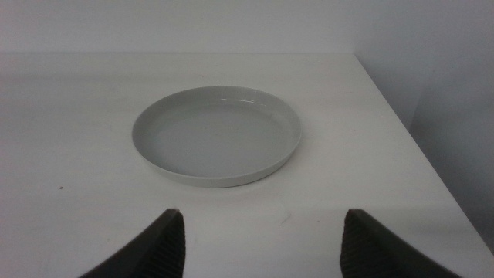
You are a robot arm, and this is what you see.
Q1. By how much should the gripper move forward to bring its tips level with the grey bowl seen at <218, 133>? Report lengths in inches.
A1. 11.3 in

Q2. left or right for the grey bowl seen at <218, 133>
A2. left

